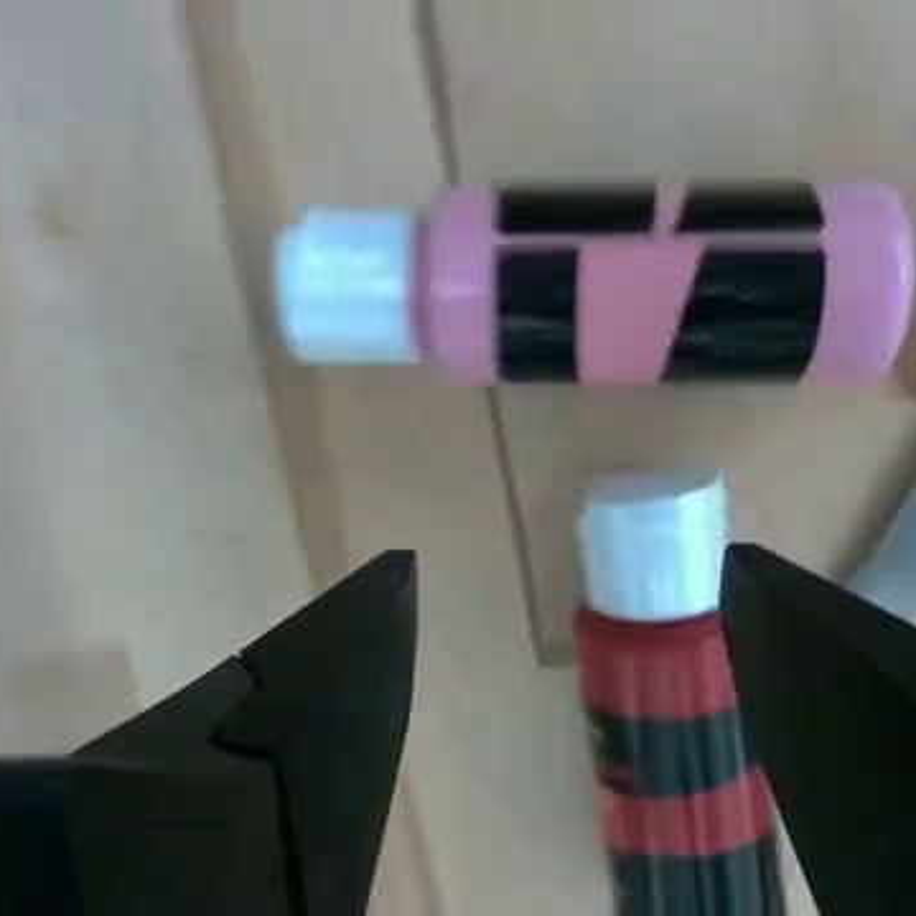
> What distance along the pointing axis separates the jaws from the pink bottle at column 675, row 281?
3.3 centimetres
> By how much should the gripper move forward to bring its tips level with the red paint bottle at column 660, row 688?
2.4 centimetres
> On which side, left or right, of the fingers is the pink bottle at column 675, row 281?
right
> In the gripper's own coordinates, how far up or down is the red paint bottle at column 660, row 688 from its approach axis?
down: 3.2 centimetres
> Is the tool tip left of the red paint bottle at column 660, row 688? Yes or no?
yes
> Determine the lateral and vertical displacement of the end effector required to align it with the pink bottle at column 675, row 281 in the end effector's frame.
right: 1.5 centimetres, then up: 3.6 centimetres
